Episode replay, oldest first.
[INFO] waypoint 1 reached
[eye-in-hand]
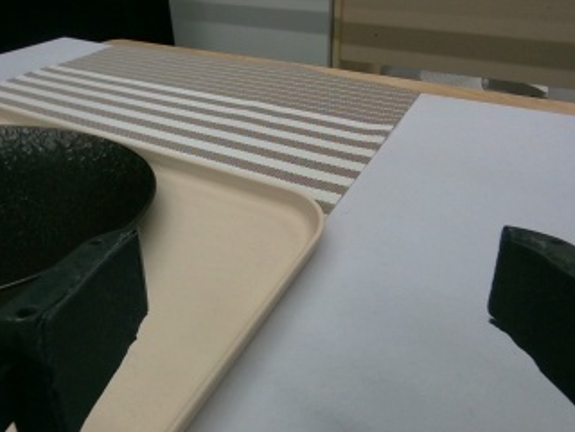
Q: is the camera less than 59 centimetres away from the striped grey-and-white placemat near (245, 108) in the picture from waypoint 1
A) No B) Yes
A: B) Yes
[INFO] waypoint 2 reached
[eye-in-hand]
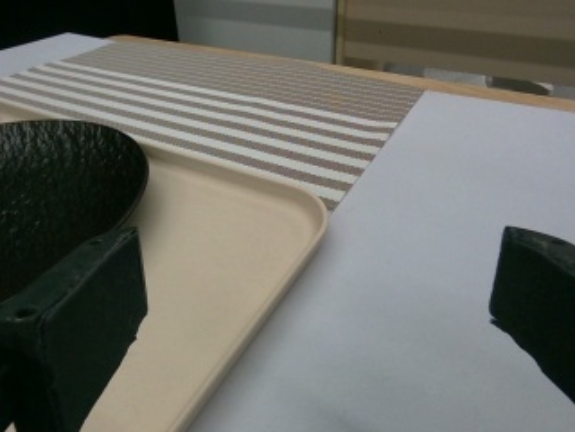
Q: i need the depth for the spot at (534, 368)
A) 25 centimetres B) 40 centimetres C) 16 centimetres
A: C) 16 centimetres
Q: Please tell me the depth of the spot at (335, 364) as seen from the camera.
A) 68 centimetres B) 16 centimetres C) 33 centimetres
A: B) 16 centimetres
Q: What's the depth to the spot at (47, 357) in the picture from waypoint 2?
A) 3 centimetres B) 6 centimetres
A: B) 6 centimetres
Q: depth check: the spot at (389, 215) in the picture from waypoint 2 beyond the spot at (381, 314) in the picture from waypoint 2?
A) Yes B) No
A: A) Yes
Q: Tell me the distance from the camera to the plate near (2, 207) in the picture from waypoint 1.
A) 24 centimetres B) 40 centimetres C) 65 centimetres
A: A) 24 centimetres
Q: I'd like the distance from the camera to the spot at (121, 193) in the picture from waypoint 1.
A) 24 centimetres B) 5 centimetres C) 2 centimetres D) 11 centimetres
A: A) 24 centimetres
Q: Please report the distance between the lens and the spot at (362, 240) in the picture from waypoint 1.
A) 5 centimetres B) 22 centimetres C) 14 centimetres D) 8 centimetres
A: B) 22 centimetres
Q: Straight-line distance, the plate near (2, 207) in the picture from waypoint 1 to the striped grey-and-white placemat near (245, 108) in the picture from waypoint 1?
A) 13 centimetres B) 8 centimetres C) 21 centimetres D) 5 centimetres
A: C) 21 centimetres
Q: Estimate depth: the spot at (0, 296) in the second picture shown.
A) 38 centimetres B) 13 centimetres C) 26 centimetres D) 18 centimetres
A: D) 18 centimetres
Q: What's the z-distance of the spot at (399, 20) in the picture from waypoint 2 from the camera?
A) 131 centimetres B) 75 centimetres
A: A) 131 centimetres
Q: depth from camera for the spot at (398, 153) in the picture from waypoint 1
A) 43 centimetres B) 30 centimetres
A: B) 30 centimetres
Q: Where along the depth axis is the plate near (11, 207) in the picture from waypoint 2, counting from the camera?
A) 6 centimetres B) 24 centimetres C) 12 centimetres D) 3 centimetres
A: B) 24 centimetres
